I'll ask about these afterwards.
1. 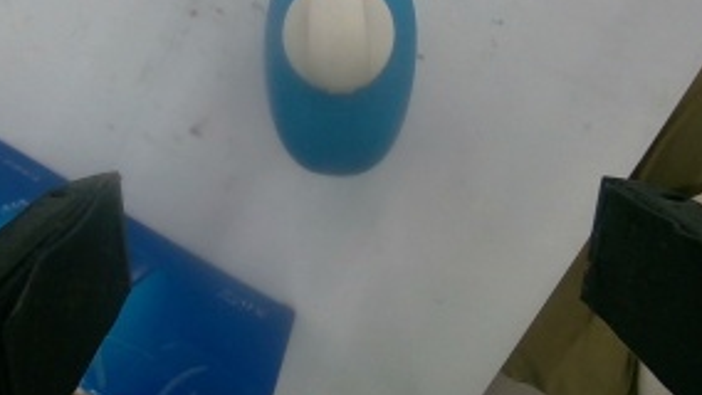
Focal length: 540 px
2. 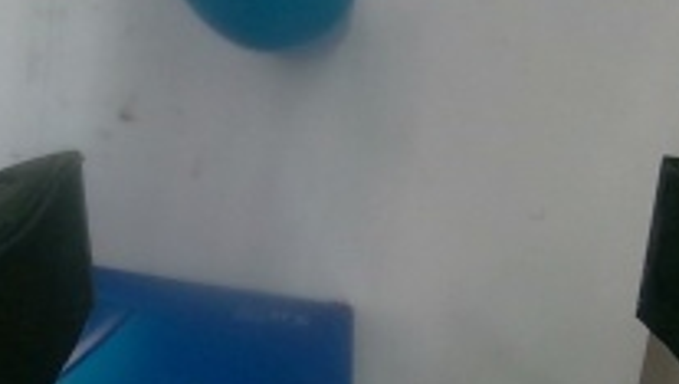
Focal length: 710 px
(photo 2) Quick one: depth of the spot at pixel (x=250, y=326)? about 30.0 cm
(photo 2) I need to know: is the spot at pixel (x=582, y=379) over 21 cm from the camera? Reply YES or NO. YES
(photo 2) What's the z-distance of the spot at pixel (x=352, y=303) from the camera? about 34.4 cm
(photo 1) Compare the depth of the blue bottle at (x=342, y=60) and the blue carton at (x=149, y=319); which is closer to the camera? the blue bottle
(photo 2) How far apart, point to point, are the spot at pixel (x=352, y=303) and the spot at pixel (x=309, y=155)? about 7.3 cm
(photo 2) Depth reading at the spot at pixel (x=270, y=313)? about 31.7 cm
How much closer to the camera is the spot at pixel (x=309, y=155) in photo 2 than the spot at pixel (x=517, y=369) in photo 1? 19.0 cm
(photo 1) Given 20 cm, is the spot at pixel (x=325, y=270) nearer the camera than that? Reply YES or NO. NO
